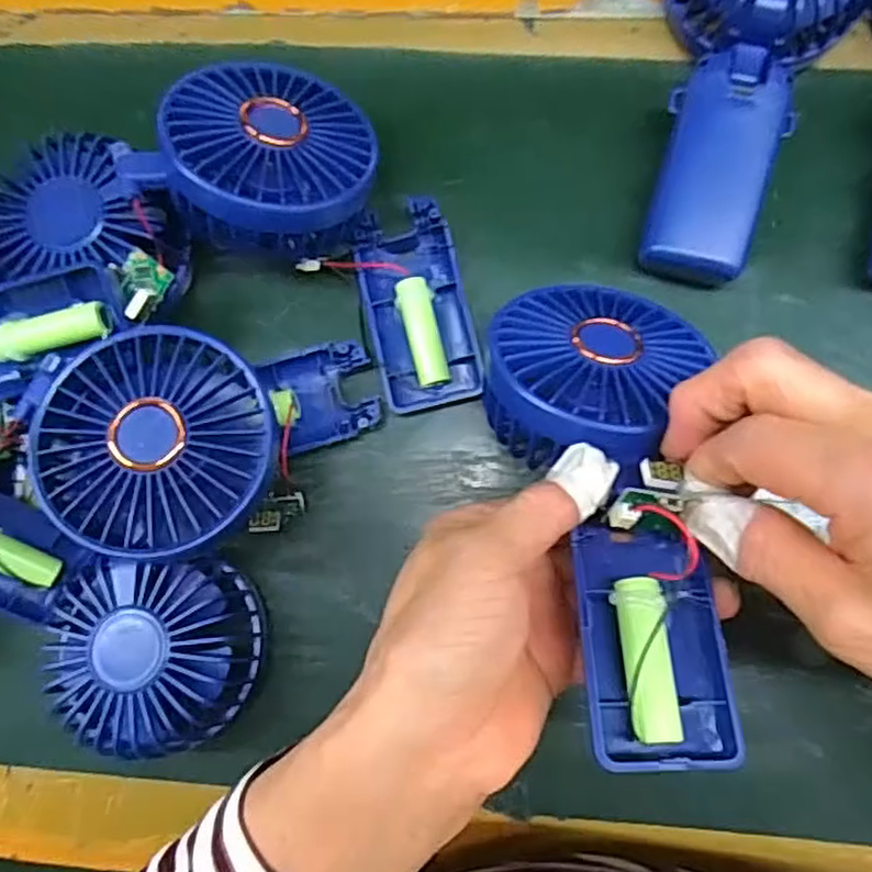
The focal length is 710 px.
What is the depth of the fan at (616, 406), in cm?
24.0
